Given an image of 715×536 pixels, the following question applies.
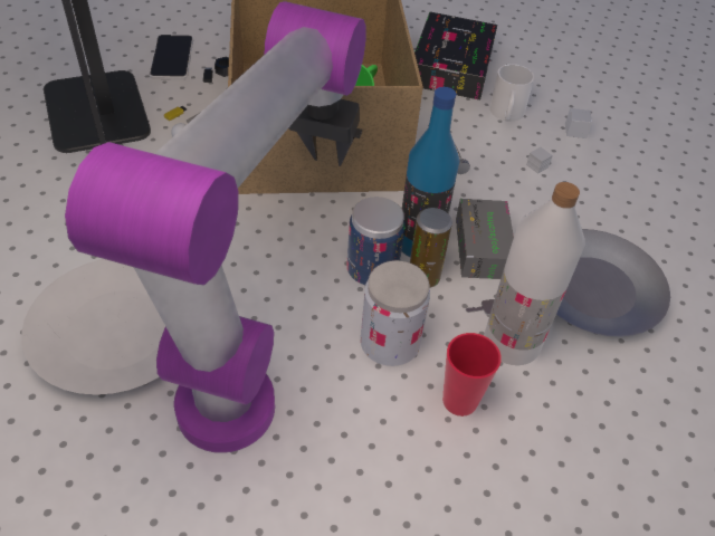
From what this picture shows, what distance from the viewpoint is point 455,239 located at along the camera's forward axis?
1.232 m

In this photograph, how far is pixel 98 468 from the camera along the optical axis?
93.4cm

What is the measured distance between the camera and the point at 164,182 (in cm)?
59.2

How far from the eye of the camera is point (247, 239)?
120.7cm

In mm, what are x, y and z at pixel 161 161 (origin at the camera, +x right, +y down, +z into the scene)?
(-163, -89, 613)

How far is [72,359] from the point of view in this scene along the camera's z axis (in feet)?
3.389

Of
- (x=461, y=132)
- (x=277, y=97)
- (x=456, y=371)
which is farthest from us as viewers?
(x=461, y=132)

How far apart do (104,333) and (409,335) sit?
0.440m

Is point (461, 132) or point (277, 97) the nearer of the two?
point (277, 97)

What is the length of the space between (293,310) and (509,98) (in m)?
0.618

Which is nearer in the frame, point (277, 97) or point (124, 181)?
point (124, 181)

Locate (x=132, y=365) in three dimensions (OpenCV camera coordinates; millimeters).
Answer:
(-314, 136, 1031)

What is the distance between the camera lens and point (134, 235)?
59.0 centimetres

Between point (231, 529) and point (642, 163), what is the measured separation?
101.1 cm

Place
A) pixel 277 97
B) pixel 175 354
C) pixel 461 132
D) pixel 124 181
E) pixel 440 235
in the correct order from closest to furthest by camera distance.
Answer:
pixel 124 181, pixel 277 97, pixel 175 354, pixel 440 235, pixel 461 132

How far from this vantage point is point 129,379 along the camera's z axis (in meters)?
1.005

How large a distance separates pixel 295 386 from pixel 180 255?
47.6 cm

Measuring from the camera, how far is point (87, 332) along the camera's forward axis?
106.5cm

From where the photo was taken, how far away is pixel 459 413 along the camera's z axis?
1002mm

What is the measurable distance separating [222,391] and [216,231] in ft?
0.943

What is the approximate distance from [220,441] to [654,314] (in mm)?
682

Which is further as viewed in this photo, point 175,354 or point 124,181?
point 175,354

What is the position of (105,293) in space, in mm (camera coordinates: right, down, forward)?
(-378, 38, 1113)
